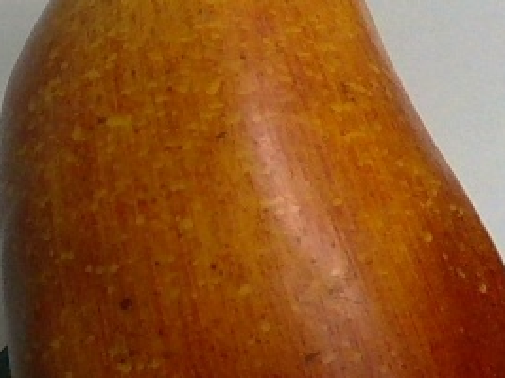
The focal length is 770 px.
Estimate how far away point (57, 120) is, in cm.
7.7
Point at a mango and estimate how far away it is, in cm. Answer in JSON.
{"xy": [263, 295], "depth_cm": 6.5}
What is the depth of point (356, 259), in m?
0.07
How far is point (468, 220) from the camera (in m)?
0.08
